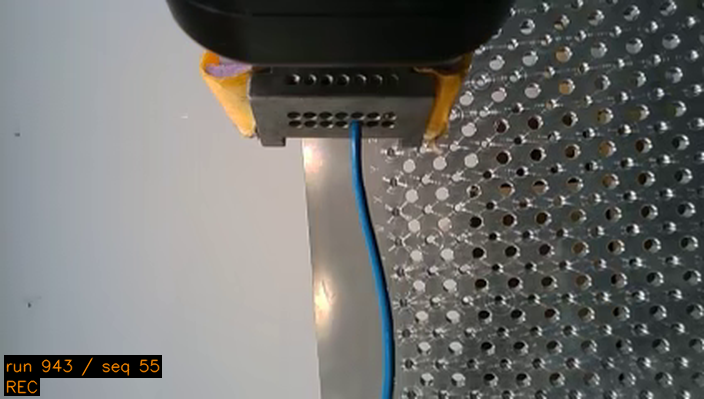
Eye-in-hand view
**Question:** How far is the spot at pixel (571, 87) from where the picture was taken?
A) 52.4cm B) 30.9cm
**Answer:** B

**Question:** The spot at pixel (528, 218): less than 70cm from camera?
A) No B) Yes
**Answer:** B

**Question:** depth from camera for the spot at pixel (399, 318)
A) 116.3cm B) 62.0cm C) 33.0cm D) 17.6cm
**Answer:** C

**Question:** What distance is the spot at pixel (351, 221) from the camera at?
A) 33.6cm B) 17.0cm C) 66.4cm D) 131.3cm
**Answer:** A

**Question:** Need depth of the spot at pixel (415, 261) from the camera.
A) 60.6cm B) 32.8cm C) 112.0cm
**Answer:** B

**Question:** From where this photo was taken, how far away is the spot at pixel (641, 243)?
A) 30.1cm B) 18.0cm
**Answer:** A

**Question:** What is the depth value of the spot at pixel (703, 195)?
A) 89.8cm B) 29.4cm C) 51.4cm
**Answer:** B

